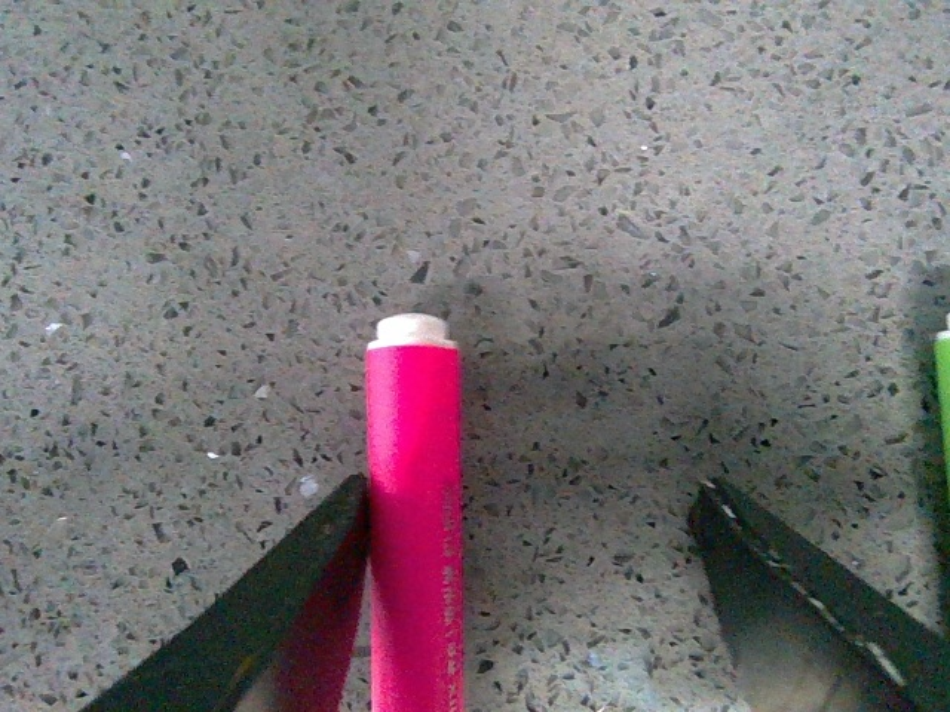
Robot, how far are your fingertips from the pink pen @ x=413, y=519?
~0.8 inches
